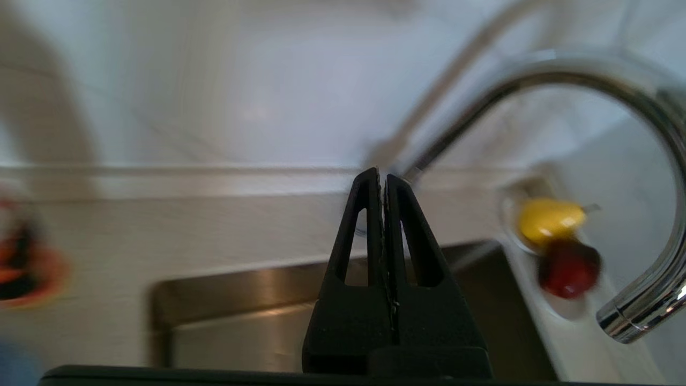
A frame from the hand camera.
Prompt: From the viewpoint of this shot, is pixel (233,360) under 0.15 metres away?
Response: no

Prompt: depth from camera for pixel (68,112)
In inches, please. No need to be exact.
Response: 11 inches

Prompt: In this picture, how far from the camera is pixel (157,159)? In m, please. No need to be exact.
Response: 0.34 metres

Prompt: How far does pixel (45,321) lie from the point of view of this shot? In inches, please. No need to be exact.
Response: 12 inches

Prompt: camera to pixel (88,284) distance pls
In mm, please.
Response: 330 millimetres

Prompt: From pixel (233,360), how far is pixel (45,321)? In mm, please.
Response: 176 millimetres

